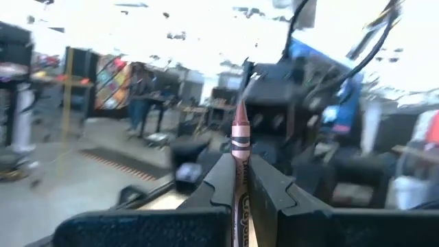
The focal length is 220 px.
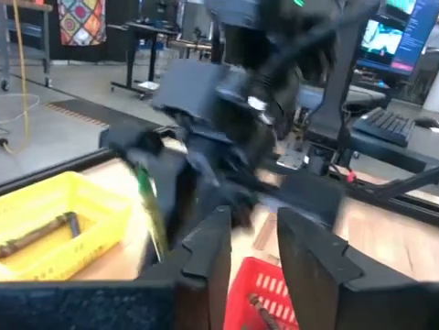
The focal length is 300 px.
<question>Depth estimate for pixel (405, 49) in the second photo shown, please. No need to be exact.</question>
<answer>I'd estimate 4 feet.</answer>
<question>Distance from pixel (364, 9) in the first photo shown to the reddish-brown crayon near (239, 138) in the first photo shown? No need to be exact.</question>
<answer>I get 14 feet.</answer>
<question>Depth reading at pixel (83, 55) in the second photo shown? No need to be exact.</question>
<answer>It's 17 feet away.</answer>
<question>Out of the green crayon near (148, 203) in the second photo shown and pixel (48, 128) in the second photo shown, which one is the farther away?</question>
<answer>Probably pixel (48, 128) in the second photo shown.</answer>
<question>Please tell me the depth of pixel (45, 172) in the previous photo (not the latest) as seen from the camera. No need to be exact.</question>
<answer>It's 8 feet away.</answer>
